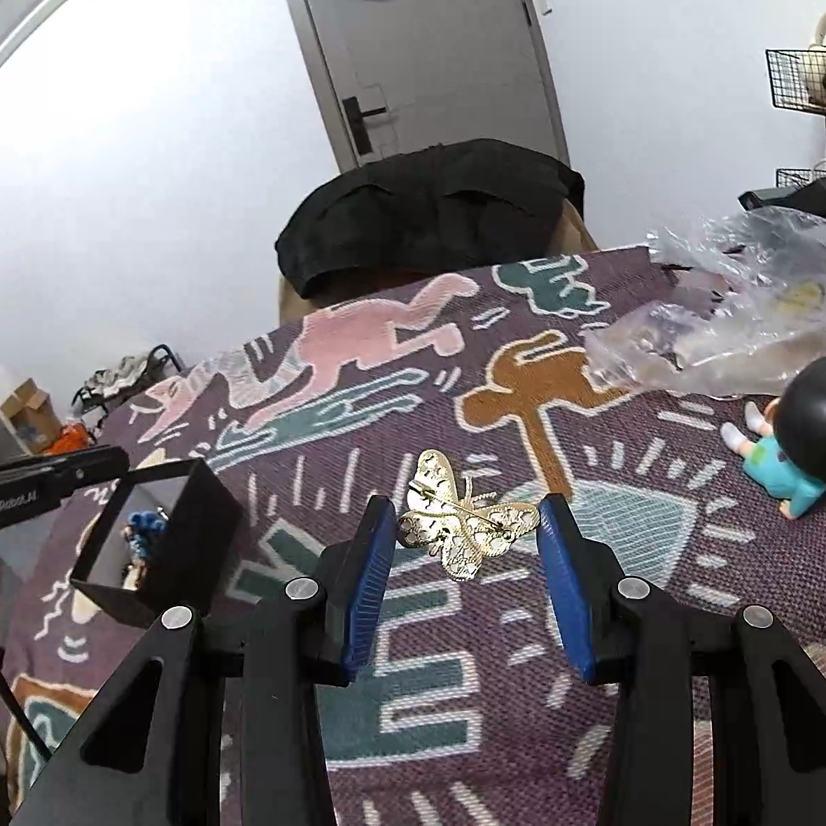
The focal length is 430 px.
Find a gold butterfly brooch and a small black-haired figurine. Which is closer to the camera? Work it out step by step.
Gold butterfly brooch: pixel (439, 521), depth: about 12.3 cm
Small black-haired figurine: pixel (816, 442), depth: about 15.1 cm
Comparison: 12.3 < 15.1
Closer: gold butterfly brooch
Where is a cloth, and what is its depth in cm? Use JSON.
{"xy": [466, 205], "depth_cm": 60.1}
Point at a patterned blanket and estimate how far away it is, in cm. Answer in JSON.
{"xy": [470, 719], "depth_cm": 15.5}
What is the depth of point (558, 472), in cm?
26.3
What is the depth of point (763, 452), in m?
0.203
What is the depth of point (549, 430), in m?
0.293
